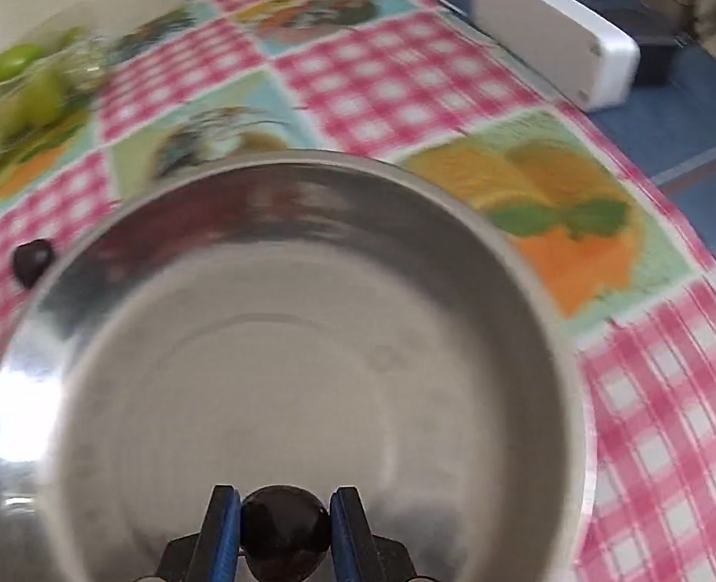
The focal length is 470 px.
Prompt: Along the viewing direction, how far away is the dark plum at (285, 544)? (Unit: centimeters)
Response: Looks like 10.7 cm.

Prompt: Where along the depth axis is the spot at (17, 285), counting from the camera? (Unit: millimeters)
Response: Somewhere near 230 mm.

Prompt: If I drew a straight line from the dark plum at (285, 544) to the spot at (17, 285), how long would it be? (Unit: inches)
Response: 9.2 in or so.

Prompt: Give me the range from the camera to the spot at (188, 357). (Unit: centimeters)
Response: Its depth is about 18.7 cm.

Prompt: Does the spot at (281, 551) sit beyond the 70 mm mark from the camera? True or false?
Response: true

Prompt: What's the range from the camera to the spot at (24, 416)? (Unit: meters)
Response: Roughly 0.164 m.

